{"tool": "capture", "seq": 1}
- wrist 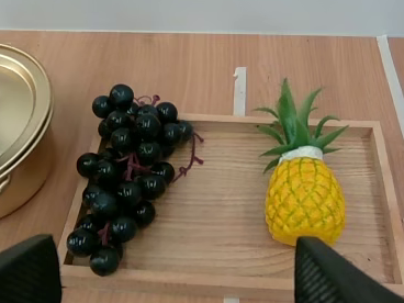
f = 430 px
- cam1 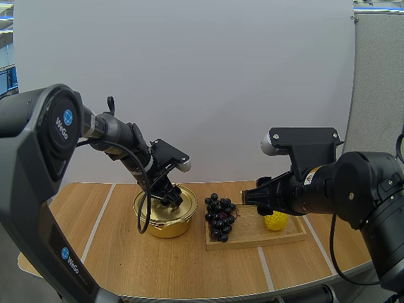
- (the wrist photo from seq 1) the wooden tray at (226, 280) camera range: 30.4 centimetres
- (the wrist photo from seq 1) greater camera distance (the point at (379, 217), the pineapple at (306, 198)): the point at (379, 217)
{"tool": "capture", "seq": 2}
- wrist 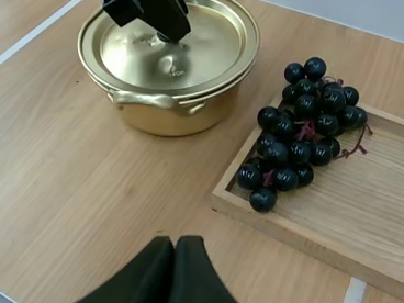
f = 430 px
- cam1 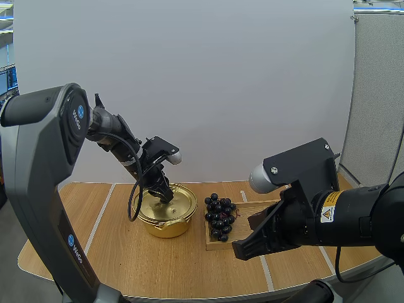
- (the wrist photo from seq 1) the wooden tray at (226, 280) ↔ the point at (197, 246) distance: 4.2 centimetres
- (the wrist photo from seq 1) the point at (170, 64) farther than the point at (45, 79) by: 11.1 centimetres
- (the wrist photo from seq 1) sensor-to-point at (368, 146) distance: 38.0 centimetres
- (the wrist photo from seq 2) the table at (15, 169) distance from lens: 40.6 centimetres
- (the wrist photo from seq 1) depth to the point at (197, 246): 33.6 centimetres
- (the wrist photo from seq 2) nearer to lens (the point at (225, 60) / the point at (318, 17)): the point at (225, 60)
